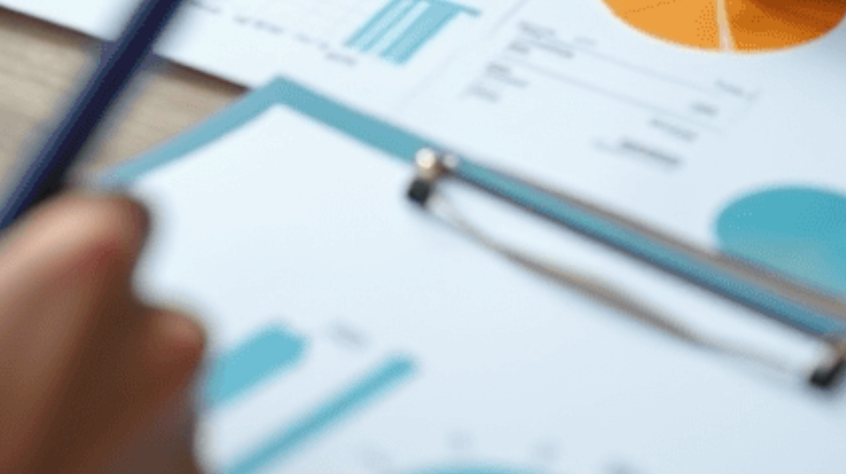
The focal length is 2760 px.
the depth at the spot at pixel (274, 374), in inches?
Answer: 21.6 inches
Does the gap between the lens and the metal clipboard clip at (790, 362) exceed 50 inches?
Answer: no
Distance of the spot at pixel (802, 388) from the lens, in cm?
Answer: 55.0 centimetres
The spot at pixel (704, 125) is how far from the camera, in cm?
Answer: 62.0 centimetres
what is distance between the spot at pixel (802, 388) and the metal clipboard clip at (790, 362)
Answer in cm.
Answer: 0.7 centimetres
